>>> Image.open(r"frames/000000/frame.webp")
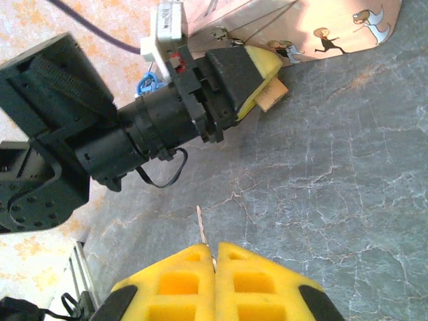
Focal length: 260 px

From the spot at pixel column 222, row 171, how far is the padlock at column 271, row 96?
That's roughly 0.098 metres.
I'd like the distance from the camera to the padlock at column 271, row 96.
Maybe 0.246 metres.
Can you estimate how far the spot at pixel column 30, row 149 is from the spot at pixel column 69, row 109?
Just about 0.076 metres.
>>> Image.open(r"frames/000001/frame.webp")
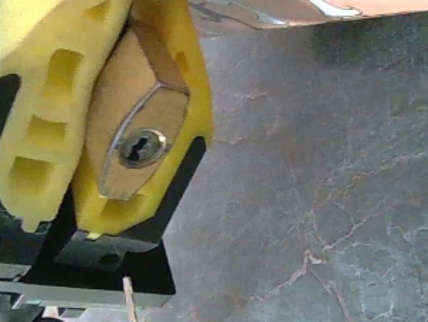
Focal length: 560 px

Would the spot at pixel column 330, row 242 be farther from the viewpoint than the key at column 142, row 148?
yes
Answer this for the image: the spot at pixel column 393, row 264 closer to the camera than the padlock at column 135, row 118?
no
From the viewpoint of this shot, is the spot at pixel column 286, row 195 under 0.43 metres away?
yes
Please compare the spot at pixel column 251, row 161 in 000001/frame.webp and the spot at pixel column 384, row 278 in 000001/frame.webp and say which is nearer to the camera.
The spot at pixel column 384, row 278 in 000001/frame.webp, by the look of it.
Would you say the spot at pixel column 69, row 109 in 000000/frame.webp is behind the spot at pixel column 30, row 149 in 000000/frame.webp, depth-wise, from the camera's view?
no
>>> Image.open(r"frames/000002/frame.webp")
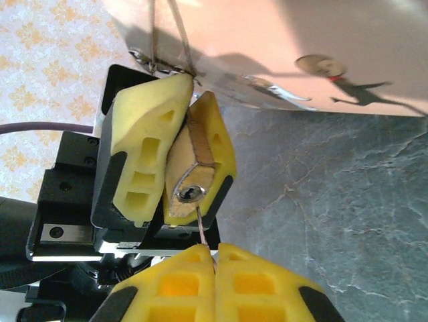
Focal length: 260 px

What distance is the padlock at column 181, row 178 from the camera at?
0.091 metres, roughly.
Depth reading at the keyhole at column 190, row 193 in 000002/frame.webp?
The keyhole at column 190, row 193 in 000002/frame.webp sits about 0.098 metres away.
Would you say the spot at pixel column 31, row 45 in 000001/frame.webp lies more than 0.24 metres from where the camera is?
no
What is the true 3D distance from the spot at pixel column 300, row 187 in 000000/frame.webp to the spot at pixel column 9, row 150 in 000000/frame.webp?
They're about 0.246 metres apart.
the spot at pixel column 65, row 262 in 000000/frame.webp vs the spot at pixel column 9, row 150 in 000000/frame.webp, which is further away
The spot at pixel column 65, row 262 in 000000/frame.webp sits farther back.
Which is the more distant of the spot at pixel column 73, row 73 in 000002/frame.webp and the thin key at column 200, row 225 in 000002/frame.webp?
The spot at pixel column 73, row 73 in 000002/frame.webp, by depth.
